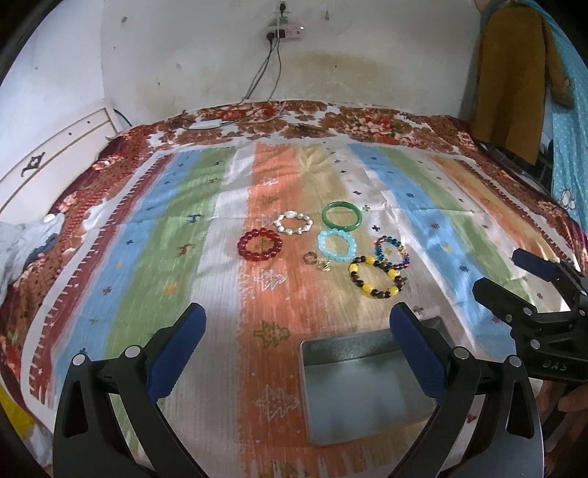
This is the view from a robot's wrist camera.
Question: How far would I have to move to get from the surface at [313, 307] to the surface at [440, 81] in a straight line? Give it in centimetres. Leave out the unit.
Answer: 139.7

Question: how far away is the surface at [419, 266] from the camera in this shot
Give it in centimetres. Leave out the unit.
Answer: 32.4

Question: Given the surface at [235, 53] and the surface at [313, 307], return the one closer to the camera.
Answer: surface at [313, 307]

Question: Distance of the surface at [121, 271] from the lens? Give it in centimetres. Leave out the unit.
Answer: 29.4

